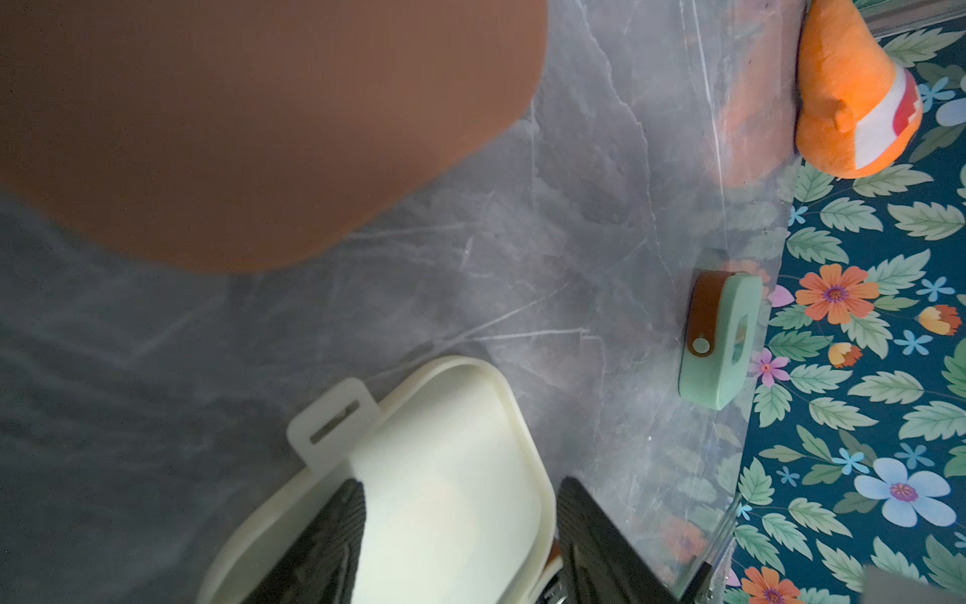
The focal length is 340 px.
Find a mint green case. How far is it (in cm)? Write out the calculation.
Position in the image: (712, 376)
Opposite edges: (707, 406), (731, 276)
Size in pixels = sqrt((731 - 707)**2 + (406 - 276)**2) = 132 px
Physical size ~ 10.1 cm
Distance from the camera = focal length * physical size / size in pixels = 340 * 10.1 / 132 = 26.0 cm
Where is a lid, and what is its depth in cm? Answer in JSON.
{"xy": [461, 517], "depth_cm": 13.0}
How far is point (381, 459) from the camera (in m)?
0.104
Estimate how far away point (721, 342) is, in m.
0.262
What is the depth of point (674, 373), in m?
0.279
